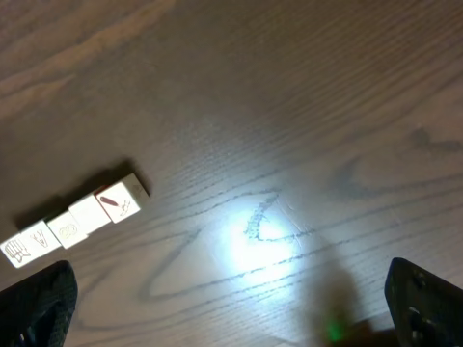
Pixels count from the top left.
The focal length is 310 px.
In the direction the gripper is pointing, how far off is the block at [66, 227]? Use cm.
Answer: approx. 16.7 centimeters
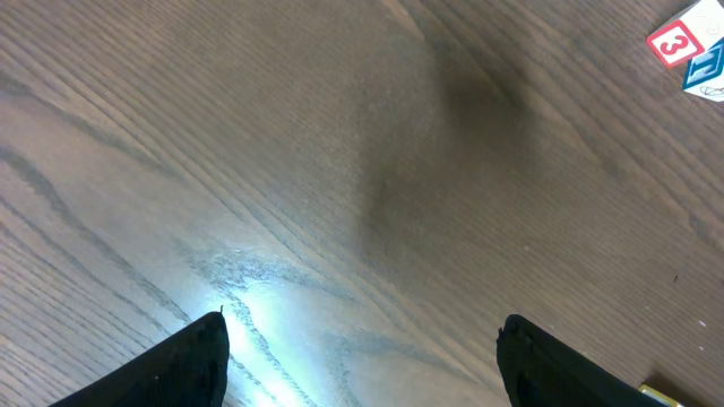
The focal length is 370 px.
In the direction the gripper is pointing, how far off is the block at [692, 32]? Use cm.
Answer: approx. 20.7 centimeters
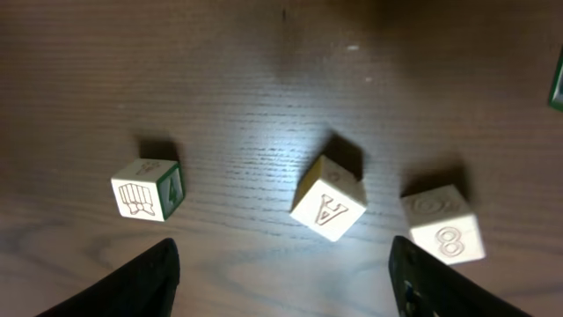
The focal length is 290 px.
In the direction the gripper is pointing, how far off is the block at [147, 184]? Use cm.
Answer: approx. 7.0 centimeters
